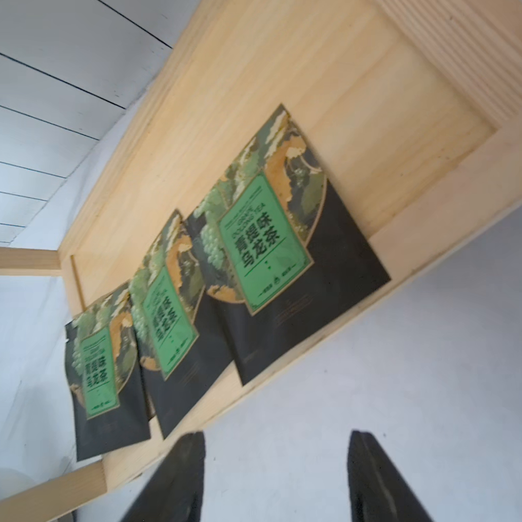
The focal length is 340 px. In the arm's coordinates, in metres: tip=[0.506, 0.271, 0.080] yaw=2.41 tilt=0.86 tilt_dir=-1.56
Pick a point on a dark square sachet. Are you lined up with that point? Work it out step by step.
Dark square sachet: at (280, 243)
Going straight down, the gripper lands at: (369, 403)
Error right in the image ≈ -0.026 m
Error up in the image ≈ 0.062 m
Image right, in the arm's axes = (cos(yaw), sin(yaw)) = (cos(2.41), sin(2.41)) = (-0.744, 0.668)
Image up, in the arm's axes = (-sin(yaw), cos(yaw)) = (-0.668, -0.744)
Move = error right × image right + error up × image up = -0.026 × (-0.744, 0.668) + 0.062 × (-0.668, -0.744) = (-0.022, -0.063) m
New position = tip + move = (0.506, 0.271) + (-0.022, -0.063) = (0.484, 0.208) m
Length of the move = √((-0.022)² + (-0.063)²) = 0.067 m
Lined up (within 0.02 m)? 0.067 ≥ 0.02, so no
